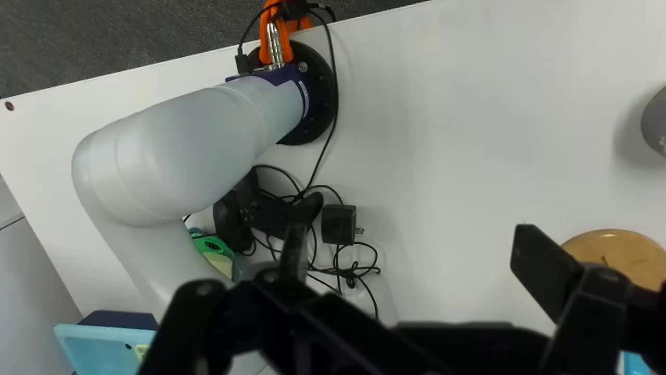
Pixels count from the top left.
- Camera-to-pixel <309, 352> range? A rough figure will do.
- approx. 97 millimetres
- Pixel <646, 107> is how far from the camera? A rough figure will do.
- approx. 478 millimetres
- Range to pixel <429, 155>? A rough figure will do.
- approx. 580 millimetres
